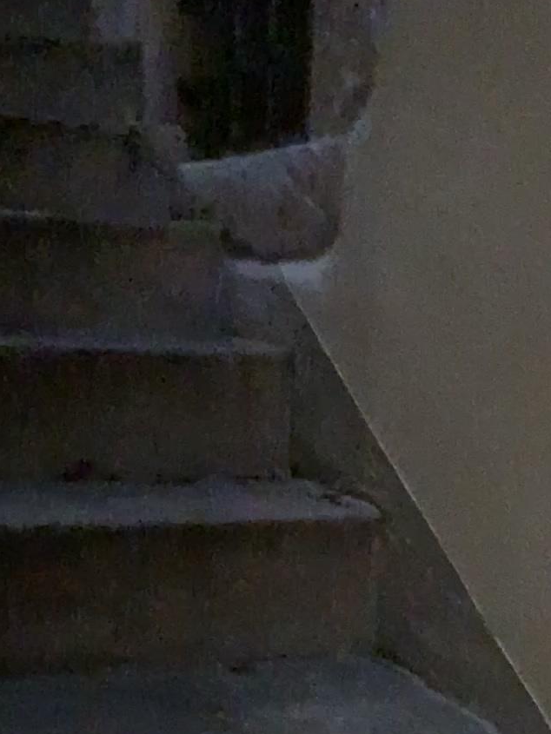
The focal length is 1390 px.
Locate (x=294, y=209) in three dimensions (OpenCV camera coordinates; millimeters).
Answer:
(28, -232, 2093)

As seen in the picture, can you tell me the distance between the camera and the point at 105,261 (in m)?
2.27

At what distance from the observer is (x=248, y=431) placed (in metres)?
1.99

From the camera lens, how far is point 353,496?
1.83 m

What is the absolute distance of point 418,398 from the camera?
65.9 inches

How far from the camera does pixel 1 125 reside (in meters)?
2.52

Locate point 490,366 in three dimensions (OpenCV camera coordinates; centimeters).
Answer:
(23, 0, 152)

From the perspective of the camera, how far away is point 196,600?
166 cm

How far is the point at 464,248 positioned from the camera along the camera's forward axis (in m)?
1.57

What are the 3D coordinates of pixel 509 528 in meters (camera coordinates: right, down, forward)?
(0.25, 0.17, 1.48)

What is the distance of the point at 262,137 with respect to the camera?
8.34 feet

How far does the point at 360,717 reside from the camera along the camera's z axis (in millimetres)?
1495
